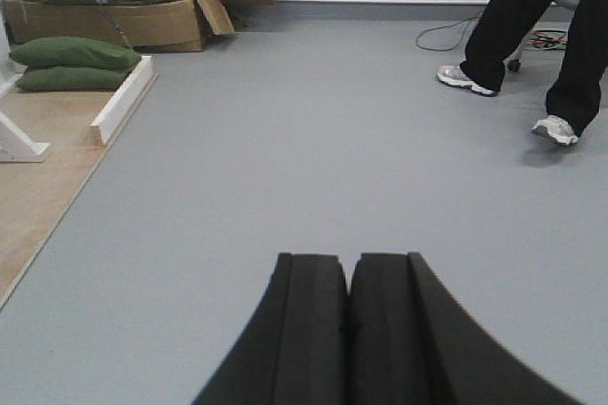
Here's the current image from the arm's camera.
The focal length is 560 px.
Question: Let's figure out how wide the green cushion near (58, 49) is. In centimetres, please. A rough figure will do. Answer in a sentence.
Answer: From the image, the width of the green cushion near (58, 49) is estimated at 12 centimetres.

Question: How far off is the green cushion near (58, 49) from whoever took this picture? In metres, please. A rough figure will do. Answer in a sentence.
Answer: The green cushion near (58, 49) has a depth from the camera of 2.28 metres.

